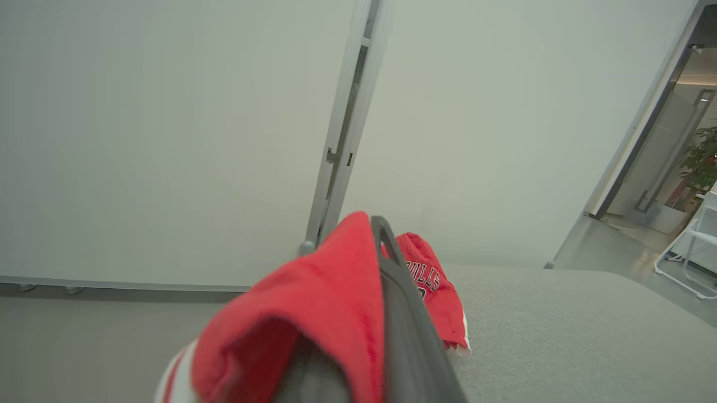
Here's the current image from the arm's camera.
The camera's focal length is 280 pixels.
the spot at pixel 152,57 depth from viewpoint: 513 millimeters
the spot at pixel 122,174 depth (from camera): 578 millimeters
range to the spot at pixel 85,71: 492 millimeters
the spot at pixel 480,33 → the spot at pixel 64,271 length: 1153 millimeters
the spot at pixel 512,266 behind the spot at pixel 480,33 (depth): 385 millimeters
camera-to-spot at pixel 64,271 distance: 618 millimeters
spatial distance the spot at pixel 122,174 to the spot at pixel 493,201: 998 millimeters
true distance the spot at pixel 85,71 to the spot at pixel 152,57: 124 millimeters
